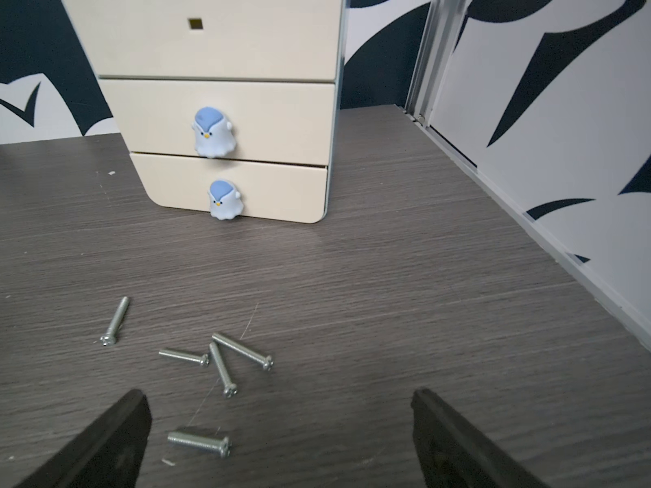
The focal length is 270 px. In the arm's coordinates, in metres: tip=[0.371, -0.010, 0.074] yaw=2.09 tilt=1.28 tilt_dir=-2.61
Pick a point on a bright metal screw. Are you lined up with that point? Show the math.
Bright metal screw: at (186, 439)
Where the gripper would land, going straight down: (290, 448)
Offset right in the picture ≈ -0.053 m
Offset up in the picture ≈ 0.004 m
Picture right, in the arm's axes = (cos(yaw), sin(yaw)) = (cos(2.09), sin(2.09)) = (-0.496, 0.868)
Picture up, in the arm's axes = (-sin(yaw), cos(yaw)) = (-0.868, -0.496)
Move = offset right × picture right + offset up × picture up = -0.053 × (-0.496, 0.868) + 0.004 × (-0.868, -0.496) = (0.023, -0.048) m
New position = tip + move = (0.371, -0.010) + (0.023, -0.048) = (0.394, -0.058) m
Length of the move = √(0.023² + (-0.048)²) = 0.053 m
Lined up (within 0.02 m)? 0.053 ≥ 0.02, so no
